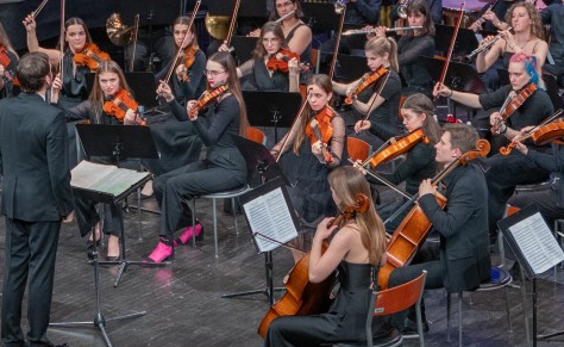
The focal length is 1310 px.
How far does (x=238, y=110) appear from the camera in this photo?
840 cm

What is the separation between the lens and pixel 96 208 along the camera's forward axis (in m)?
8.26

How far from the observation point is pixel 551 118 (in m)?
8.09

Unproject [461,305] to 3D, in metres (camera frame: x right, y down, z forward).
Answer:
(0.94, 0.69, 6.99)

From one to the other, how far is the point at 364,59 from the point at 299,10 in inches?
49.5

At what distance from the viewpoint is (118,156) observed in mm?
7503

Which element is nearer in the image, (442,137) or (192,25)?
(442,137)

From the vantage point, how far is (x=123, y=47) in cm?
1095

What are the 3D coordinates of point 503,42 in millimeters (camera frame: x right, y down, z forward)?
(1636, -967, 9695)

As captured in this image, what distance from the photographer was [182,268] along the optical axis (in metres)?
8.11

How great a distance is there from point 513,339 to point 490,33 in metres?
4.15

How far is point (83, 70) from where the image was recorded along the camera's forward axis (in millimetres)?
9656

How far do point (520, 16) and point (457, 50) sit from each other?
56.2 inches

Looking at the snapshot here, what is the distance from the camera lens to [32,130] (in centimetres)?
643

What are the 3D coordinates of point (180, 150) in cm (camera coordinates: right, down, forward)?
(-69, -15, 886)

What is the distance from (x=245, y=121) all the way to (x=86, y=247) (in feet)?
4.35

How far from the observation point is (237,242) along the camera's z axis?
854 centimetres

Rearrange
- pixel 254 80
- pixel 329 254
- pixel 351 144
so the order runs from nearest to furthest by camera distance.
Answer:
pixel 329 254 → pixel 351 144 → pixel 254 80

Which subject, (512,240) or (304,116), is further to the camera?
(304,116)

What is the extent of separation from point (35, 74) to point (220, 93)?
2.11 m

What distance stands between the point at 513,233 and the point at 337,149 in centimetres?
207

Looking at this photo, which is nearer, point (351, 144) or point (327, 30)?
point (351, 144)

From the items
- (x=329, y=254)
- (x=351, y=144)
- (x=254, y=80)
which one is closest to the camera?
(x=329, y=254)
